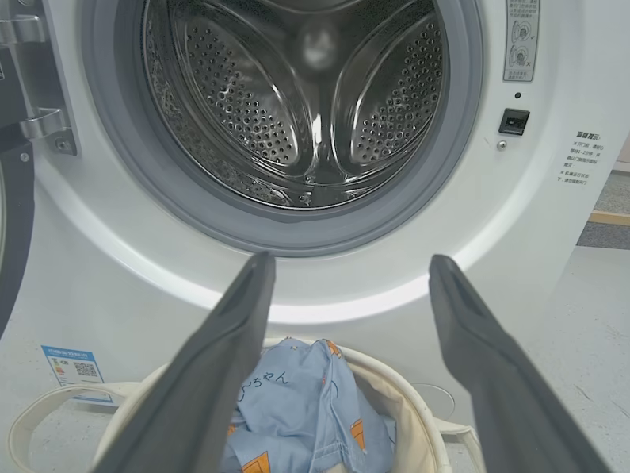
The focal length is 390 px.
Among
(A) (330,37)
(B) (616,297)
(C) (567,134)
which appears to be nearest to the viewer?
(C) (567,134)

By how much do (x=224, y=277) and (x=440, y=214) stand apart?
251mm

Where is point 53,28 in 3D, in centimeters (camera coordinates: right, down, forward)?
(-20.6, -16.4, 32.1)

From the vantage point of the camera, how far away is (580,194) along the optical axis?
1.086 feet

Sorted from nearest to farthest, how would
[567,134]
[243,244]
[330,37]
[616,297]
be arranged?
1. [567,134]
2. [243,244]
3. [330,37]
4. [616,297]

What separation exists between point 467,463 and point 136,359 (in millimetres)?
484

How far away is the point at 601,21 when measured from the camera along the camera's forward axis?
0.829 feet

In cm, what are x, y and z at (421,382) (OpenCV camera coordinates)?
(13.9, 19.3, 50.5)

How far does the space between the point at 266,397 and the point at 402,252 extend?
0.197 metres

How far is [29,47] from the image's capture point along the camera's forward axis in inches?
12.80

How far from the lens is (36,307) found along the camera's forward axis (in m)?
0.501

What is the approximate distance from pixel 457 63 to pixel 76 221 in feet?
1.287

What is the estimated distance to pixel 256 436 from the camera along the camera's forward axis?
357 millimetres

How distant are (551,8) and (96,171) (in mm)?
426

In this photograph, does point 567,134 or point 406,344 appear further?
point 406,344

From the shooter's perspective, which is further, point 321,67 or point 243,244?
point 321,67

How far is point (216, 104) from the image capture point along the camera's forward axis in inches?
27.11

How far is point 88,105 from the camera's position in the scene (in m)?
0.364

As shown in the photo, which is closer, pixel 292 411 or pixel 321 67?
pixel 292 411

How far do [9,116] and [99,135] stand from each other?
0.235 feet

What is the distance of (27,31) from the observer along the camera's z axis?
0.315m

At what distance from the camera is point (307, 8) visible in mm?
597

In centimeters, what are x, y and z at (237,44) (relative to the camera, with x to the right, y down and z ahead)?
(-12.6, -31.4, 64.4)
